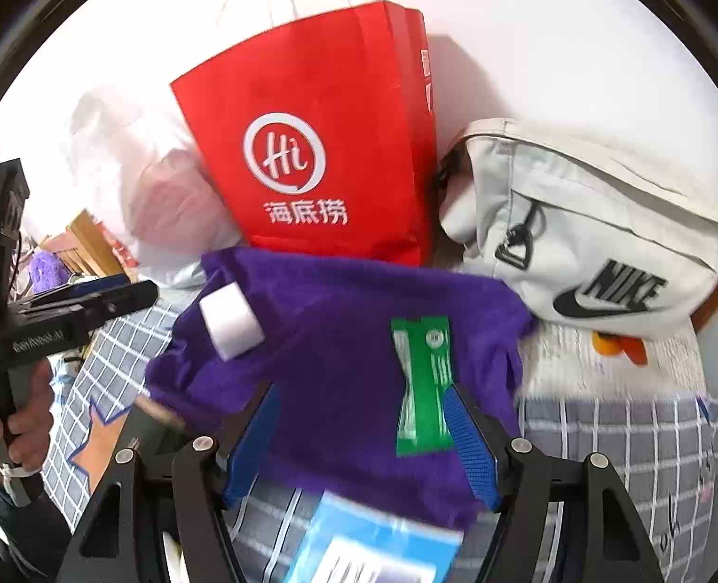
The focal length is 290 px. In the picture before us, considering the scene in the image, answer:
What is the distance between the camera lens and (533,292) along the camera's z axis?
0.747ft

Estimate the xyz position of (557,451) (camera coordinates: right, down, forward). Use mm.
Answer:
(159, 124, 165)

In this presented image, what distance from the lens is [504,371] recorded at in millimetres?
195

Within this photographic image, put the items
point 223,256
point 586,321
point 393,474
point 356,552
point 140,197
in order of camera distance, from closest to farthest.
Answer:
point 356,552
point 393,474
point 586,321
point 140,197
point 223,256

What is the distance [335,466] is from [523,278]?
0.733 feet

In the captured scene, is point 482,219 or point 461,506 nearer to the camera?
point 461,506

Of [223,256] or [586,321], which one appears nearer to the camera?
[586,321]

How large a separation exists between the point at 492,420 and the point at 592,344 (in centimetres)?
24.0

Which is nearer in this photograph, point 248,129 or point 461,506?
point 461,506

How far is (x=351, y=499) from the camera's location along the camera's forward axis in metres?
0.142

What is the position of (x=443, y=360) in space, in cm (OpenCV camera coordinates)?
(7.3, 5.9, 23.7)

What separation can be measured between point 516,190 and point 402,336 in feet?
0.539

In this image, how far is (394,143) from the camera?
0.655 feet

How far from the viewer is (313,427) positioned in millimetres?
220

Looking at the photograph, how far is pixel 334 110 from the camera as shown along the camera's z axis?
7.46 inches

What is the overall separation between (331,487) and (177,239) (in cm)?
32.5

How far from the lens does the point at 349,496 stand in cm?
15.0

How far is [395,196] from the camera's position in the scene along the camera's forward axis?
236 millimetres

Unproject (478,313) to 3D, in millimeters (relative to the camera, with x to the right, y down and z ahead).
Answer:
(105, 18, 240)

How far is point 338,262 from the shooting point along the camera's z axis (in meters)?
0.302

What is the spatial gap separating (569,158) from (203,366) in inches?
15.67

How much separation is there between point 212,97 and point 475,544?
42.8 cm

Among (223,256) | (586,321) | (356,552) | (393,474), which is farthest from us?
(223,256)
